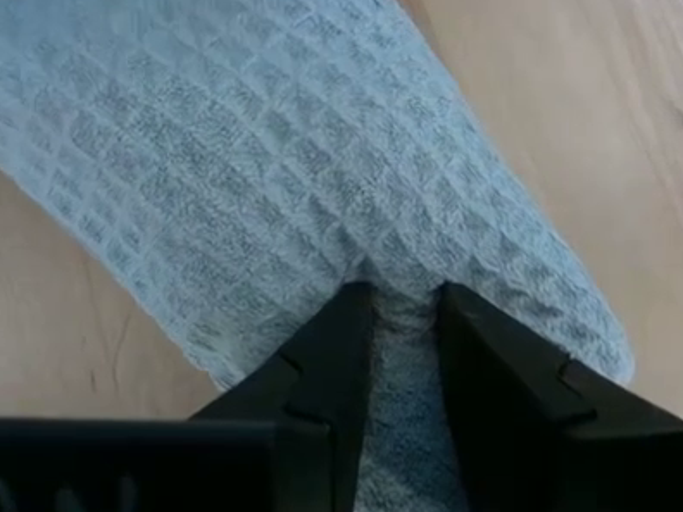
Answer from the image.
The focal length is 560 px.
Input: Looking at this wrist-camera photo, should the end effector go up or down to be pointed right at the cloth at (178,62)?
Output: Up.
Input: Exercise: find the lateral displacement from the fingertips to the cloth at (178,62).
Output: Left: 4.2 cm.
Input: How far does the hand need to go straight ahead to be even with the cloth at (178,62)?
Output: 0.7 cm.
